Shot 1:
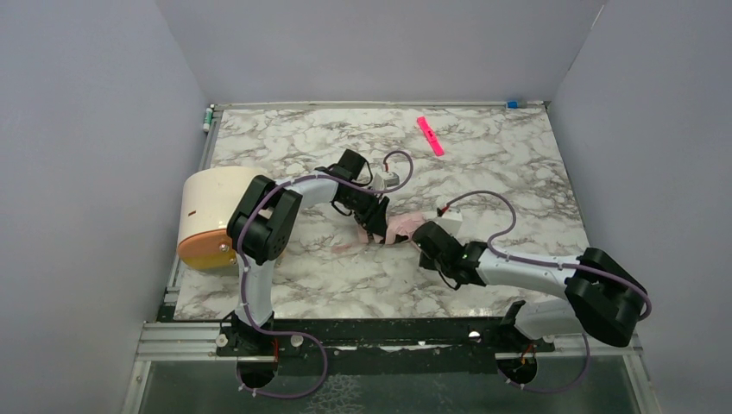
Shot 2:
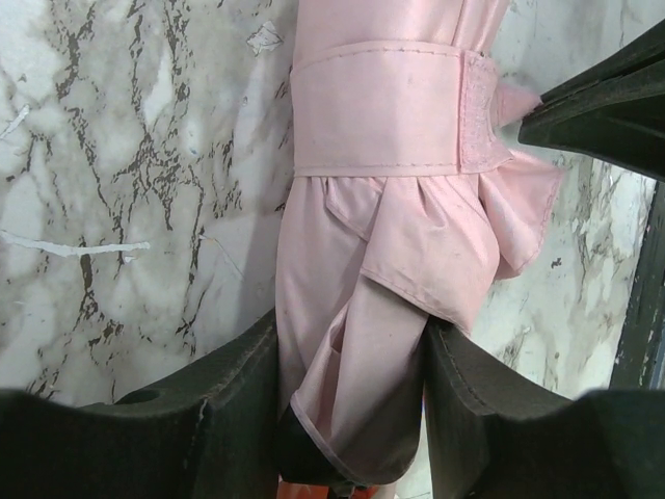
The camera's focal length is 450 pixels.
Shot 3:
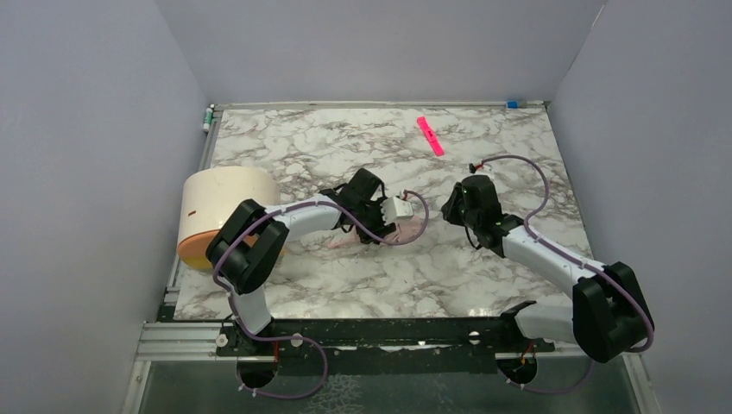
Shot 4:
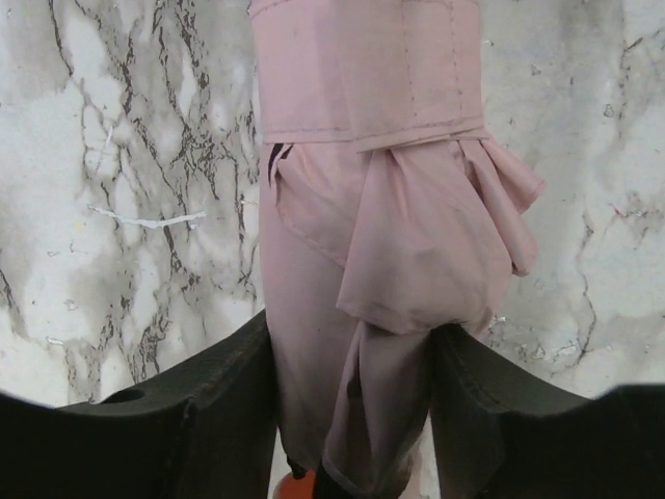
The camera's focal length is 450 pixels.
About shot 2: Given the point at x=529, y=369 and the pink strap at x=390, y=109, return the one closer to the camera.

pink strap at x=390, y=109

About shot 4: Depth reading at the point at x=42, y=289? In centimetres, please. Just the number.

18

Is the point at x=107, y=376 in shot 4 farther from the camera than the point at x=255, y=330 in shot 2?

yes

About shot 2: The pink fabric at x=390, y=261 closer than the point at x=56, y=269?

yes

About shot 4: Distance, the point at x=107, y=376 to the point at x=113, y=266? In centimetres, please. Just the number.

5

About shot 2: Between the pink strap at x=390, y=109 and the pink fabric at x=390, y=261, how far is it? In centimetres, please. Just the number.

3

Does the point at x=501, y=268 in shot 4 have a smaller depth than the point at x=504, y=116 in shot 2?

yes

